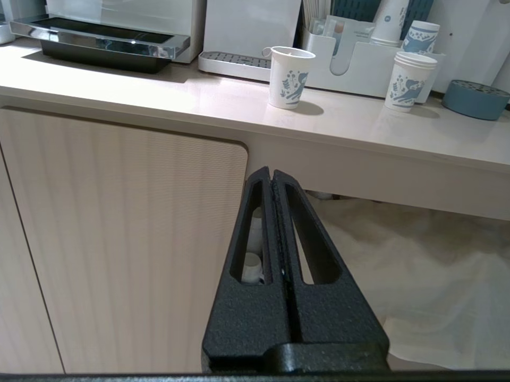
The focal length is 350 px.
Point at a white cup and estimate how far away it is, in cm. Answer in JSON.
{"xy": [422, 35], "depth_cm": 68.2}
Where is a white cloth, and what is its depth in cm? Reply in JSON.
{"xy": [447, 268], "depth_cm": 79.3}
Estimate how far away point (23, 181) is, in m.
0.594
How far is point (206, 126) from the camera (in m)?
0.532
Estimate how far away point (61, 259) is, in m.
0.695
